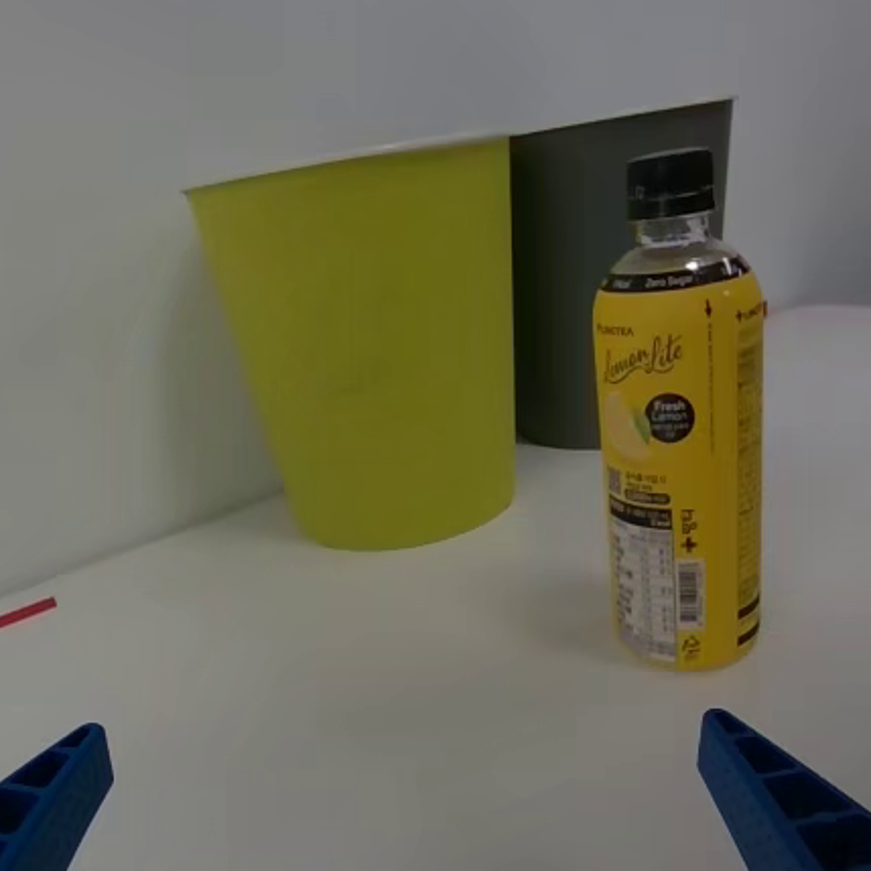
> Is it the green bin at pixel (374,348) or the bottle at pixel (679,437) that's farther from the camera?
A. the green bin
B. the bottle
A
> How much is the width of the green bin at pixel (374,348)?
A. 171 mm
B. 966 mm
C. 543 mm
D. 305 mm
A
